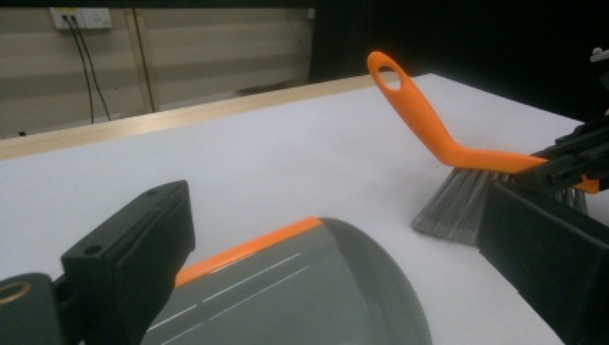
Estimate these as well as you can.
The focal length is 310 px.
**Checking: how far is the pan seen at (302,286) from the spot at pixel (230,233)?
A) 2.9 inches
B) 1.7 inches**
A

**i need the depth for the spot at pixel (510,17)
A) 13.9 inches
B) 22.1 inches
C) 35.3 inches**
C

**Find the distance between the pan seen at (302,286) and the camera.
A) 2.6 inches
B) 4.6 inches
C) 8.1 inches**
C

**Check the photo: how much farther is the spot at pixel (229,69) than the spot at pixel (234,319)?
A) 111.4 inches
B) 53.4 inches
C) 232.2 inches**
B

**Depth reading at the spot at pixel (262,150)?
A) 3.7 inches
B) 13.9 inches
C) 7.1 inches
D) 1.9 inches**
B

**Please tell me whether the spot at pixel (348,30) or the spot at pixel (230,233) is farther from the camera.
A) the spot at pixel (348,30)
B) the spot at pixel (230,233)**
A

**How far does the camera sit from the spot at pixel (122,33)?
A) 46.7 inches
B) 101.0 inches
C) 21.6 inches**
A

